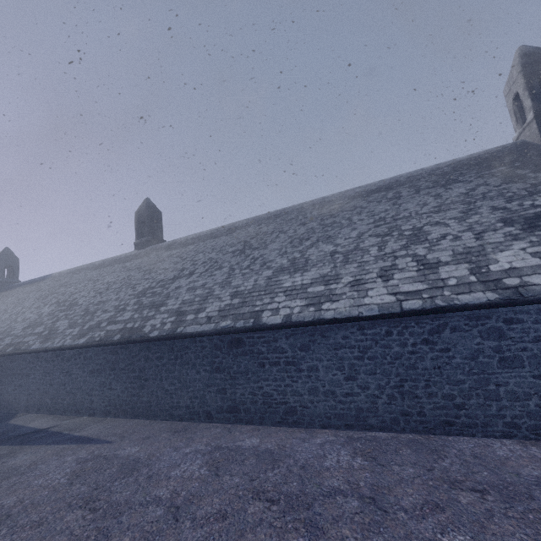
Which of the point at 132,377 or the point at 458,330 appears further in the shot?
the point at 132,377

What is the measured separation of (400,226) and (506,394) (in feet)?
18.6

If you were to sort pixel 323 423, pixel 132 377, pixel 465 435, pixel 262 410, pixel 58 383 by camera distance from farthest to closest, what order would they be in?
1. pixel 58 383
2. pixel 132 377
3. pixel 262 410
4. pixel 323 423
5. pixel 465 435

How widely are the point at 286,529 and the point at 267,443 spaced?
9.38 feet

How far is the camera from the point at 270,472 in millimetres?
5492

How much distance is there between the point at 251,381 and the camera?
8.21 m

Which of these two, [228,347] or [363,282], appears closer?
[363,282]

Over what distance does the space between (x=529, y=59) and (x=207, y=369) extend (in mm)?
17318

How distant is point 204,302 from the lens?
408 inches

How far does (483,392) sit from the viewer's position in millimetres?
5941

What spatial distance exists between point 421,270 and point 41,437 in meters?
13.3

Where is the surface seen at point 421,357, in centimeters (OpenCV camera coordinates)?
(362, 210, 649)

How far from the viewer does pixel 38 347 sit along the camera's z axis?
12.6m

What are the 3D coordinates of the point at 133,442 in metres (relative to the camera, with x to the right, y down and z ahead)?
(-3.98, 4.98, 7.84)

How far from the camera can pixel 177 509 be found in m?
4.72

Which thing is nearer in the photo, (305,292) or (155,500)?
(155,500)

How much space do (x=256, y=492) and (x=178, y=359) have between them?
17.9ft

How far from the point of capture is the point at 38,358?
12.8 metres

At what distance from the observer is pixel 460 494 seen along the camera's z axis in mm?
4289

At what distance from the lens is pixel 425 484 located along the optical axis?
4598 millimetres

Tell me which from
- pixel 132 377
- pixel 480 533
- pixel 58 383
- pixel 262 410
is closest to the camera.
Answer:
pixel 480 533

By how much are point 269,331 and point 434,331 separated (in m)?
4.34

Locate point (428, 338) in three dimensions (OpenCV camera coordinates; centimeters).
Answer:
(379, 163, 646)
